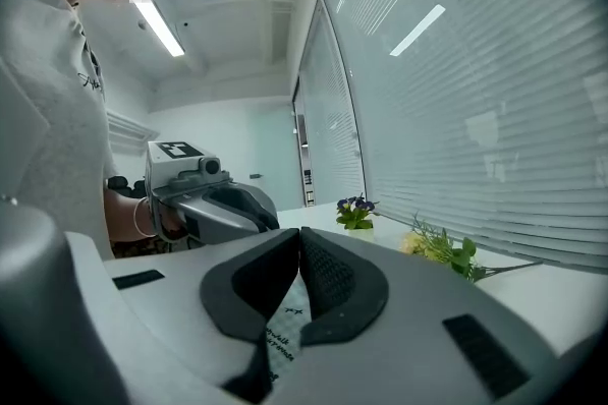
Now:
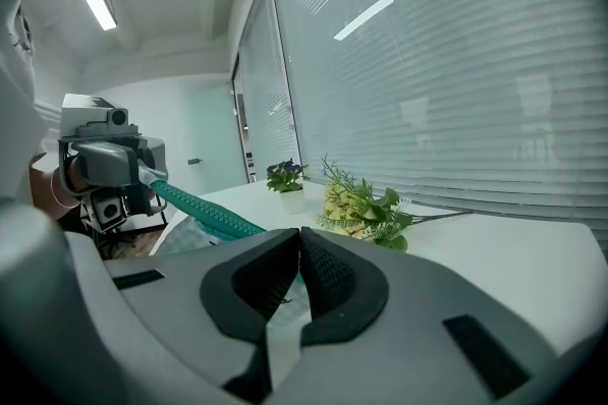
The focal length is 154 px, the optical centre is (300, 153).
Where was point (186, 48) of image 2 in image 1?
[249, 73]
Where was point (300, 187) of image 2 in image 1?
[371, 225]
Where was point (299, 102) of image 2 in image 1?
[364, 126]
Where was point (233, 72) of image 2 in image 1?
[294, 94]
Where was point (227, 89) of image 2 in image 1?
[288, 110]
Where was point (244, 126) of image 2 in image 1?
[304, 144]
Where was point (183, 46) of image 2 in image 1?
[246, 71]
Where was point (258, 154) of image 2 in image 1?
[317, 173]
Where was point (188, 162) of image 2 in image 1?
[250, 176]
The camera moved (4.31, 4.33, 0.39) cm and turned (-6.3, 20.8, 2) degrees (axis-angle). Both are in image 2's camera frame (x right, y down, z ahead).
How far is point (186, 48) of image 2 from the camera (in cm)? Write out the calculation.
Match in image 1: (249, 73)
Lens distortion: too large to triangulate
Depth by eye ≈ 207.6 cm
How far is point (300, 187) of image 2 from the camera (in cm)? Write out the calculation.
Match in image 1: (371, 225)
Lens distortion: too large to triangulate
Depth by eye ≈ 39.9 cm
